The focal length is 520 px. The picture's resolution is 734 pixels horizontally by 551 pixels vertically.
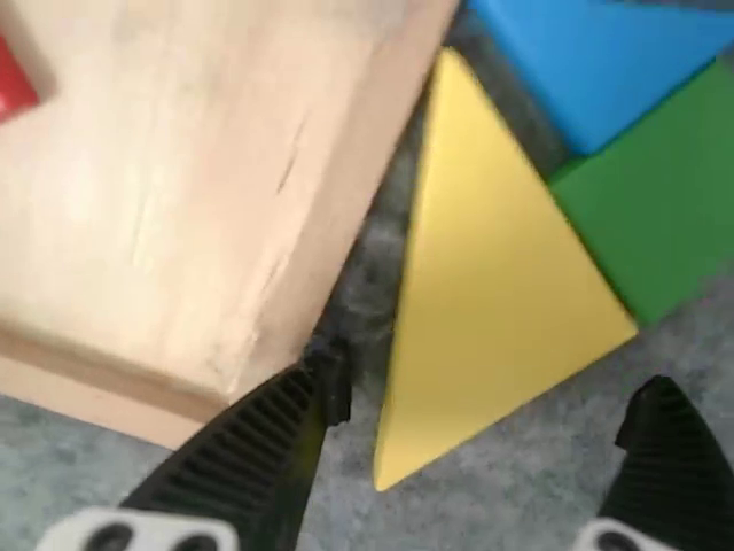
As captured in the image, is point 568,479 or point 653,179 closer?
point 653,179

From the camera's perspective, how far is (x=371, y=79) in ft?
0.309

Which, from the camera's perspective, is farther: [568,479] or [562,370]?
[568,479]

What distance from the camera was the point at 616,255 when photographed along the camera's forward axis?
0.099m

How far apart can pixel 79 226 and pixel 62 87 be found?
0.027 m

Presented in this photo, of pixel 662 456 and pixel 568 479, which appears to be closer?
pixel 662 456

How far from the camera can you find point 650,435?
9.4 cm

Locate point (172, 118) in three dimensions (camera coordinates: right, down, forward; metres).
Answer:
(-0.039, -0.030, 0.099)

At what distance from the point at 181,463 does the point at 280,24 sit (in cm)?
7.7

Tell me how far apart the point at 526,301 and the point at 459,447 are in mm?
45

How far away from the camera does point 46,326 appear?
11.4cm

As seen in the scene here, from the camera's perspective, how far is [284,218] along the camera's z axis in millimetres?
106

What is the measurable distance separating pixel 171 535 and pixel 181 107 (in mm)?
73

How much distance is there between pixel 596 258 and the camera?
0.100 metres

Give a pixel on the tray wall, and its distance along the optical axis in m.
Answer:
(345, 219), 0.102 m

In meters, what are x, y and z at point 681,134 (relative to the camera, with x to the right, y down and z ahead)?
(0.053, -0.025, 0.091)

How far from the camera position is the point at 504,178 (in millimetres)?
94

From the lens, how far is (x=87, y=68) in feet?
0.312
